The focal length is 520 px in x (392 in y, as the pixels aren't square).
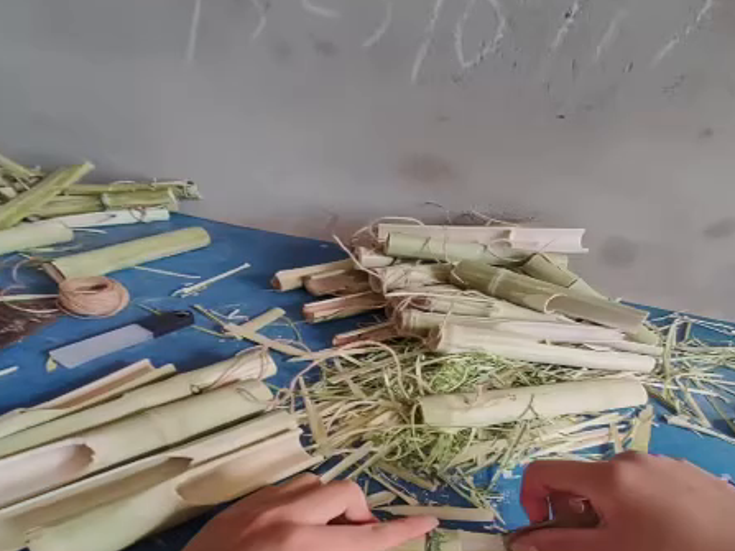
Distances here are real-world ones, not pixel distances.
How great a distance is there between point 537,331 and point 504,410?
13.8 cm

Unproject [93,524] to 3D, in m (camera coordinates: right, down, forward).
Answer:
(-0.145, 0.172, 0.252)

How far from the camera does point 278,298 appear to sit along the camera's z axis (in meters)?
0.597

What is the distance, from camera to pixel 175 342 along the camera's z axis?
1.589 feet

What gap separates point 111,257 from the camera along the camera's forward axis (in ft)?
2.044

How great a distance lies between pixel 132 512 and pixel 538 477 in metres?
0.229

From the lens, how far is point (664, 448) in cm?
39.6

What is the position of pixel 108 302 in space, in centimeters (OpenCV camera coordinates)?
(-24.8, 3.8, 52.2)

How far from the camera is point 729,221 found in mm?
637

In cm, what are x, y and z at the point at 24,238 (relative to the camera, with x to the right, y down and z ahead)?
(-39.8, -5.0, 66.2)

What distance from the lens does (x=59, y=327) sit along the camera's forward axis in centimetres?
49.5

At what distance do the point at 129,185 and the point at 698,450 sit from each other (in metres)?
0.815

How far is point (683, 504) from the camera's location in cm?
20.4

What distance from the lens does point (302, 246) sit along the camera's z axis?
775mm

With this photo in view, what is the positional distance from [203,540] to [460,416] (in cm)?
21.0

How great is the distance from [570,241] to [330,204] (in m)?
0.330

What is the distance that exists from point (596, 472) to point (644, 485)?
2.6cm

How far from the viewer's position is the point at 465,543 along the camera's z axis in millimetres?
270

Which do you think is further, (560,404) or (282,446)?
(560,404)
